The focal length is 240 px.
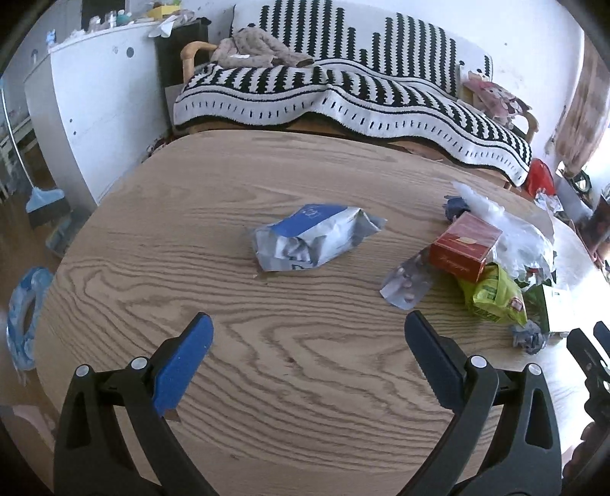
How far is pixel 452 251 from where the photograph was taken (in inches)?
7.32

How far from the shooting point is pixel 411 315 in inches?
3.92

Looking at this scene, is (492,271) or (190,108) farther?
(190,108)

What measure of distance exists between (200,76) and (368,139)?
0.72m

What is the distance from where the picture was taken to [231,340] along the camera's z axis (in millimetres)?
170

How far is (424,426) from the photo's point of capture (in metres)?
0.13

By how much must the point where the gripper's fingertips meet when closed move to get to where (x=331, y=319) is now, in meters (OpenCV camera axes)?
(0.021, 0.025, 0.058)

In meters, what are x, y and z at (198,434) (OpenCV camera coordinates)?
(-0.079, 0.137, 0.118)

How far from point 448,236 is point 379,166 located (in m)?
0.19

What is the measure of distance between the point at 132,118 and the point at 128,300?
1319mm

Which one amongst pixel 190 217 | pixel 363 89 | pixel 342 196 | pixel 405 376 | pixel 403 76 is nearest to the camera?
pixel 405 376

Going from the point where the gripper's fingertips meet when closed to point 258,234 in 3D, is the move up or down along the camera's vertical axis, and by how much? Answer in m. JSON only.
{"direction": "up", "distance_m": 0.046}

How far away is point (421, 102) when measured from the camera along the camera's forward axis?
684mm

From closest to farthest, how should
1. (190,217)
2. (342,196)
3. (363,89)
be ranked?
(190,217), (342,196), (363,89)

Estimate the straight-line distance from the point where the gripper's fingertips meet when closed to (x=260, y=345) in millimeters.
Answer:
68

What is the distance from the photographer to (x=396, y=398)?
14.6cm

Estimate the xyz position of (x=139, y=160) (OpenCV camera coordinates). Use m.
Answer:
(-1.004, -0.528, 1.080)

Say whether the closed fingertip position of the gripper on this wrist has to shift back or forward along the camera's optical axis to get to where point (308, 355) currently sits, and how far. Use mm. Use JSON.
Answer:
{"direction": "forward", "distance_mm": 38}

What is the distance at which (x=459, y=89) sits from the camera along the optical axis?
0.91m

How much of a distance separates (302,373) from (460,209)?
0.857 feet

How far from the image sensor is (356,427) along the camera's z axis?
5.21 inches

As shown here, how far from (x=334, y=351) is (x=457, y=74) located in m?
1.57

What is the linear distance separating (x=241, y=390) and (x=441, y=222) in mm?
302

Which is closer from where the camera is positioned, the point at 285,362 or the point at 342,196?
the point at 285,362

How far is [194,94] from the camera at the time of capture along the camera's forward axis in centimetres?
69.1

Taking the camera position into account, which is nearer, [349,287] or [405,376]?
[405,376]

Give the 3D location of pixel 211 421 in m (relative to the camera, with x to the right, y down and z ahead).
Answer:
(-0.069, 0.127, 0.127)
